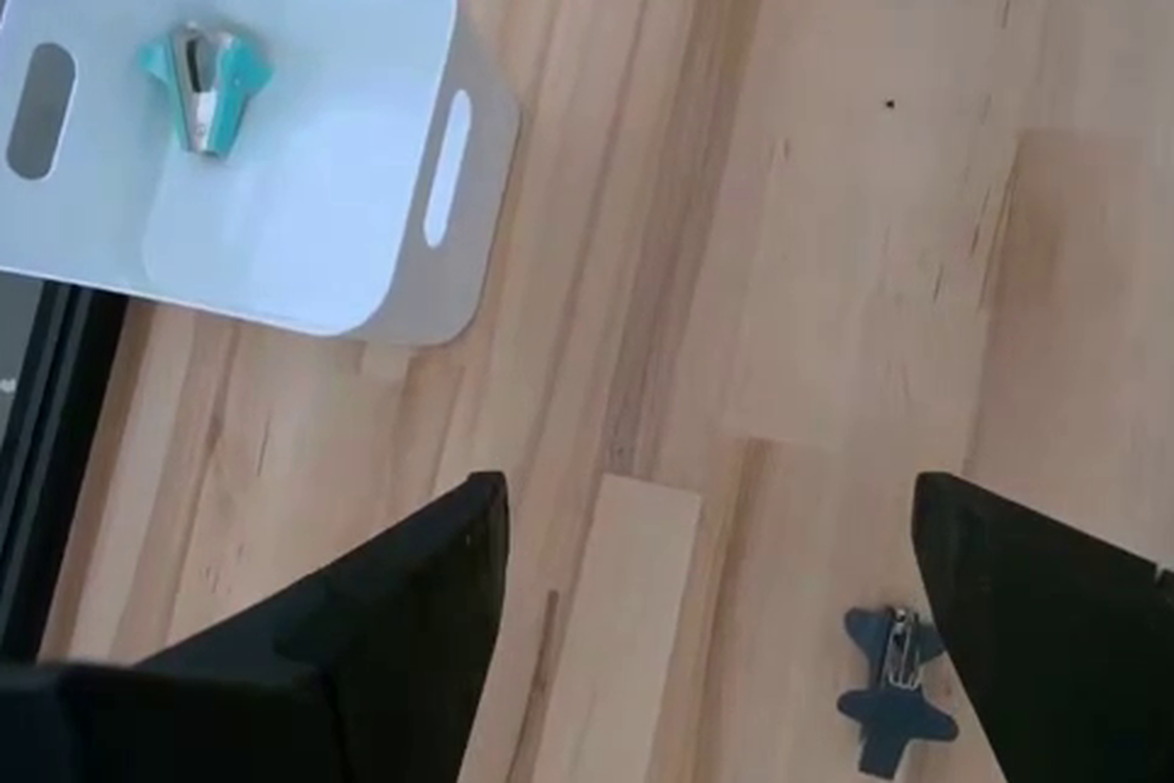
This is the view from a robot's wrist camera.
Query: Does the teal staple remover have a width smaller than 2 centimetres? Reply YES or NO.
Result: NO
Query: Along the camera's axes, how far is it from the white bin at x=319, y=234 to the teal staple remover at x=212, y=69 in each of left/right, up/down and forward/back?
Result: left by 4.9 centimetres, up by 7.6 centimetres, back by 0.2 centimetres
